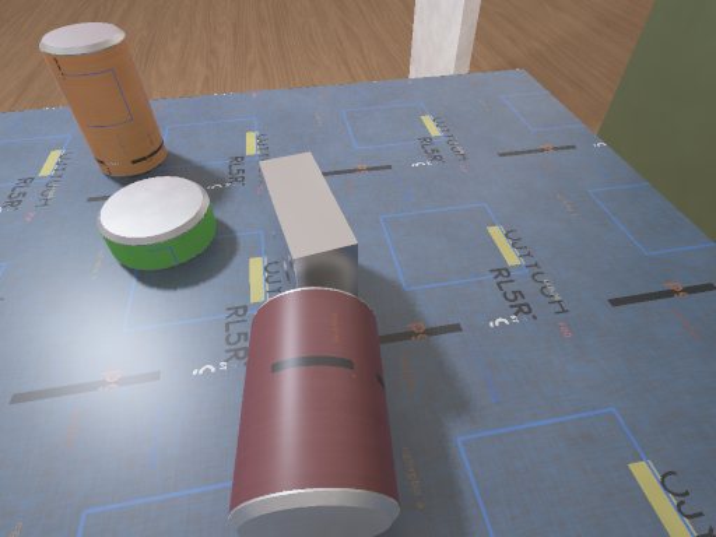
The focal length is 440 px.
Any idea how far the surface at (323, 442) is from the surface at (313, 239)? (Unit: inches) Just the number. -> 4.2
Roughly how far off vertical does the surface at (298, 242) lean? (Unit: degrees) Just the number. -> 90
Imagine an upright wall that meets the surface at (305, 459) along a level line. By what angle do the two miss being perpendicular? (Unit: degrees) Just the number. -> 2
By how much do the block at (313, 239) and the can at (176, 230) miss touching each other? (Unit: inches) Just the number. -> 2.2
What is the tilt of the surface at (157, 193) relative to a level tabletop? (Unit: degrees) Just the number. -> 0
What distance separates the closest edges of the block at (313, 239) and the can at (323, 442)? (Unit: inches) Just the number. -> 0.2
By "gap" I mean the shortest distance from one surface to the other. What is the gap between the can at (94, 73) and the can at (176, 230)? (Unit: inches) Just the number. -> 2.3
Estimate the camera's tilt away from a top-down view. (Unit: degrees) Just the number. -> 44
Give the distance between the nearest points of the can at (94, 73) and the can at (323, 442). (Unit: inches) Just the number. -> 10.2
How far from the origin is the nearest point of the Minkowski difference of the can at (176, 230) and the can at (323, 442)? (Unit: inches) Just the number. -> 4.6
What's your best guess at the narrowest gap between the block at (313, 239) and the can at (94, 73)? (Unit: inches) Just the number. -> 7.1
